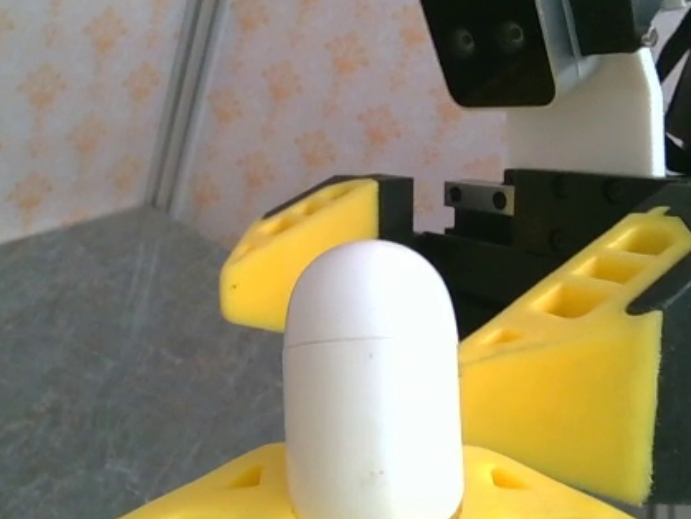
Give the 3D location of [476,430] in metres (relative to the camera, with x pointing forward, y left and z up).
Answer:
(0.111, -0.023, -0.029)

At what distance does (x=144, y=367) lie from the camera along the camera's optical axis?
1.976 ft

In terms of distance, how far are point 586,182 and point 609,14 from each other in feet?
0.140

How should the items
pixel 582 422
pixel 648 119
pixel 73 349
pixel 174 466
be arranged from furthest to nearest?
pixel 73 349 > pixel 174 466 > pixel 648 119 > pixel 582 422

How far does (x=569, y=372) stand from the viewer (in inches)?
4.15

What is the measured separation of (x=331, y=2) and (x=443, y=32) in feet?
2.042

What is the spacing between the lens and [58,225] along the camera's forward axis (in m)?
0.790

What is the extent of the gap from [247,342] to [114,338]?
133mm

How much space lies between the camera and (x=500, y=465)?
0.080 meters

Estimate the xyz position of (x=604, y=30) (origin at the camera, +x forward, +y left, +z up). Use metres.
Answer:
(0.160, -0.065, 0.058)

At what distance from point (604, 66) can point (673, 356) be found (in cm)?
9.8

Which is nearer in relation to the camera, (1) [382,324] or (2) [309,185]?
(1) [382,324]

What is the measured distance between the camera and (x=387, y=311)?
0.070 m

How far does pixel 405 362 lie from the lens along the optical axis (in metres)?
0.069

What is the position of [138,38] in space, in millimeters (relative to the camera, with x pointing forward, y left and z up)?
(770, 245, 261)

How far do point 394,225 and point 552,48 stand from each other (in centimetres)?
7.6

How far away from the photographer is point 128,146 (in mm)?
846

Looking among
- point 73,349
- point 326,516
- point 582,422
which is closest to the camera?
point 326,516

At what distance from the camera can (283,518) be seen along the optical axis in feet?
0.222

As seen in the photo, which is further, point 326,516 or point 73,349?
point 73,349

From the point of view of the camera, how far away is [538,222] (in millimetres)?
185

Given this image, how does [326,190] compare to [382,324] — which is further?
[326,190]
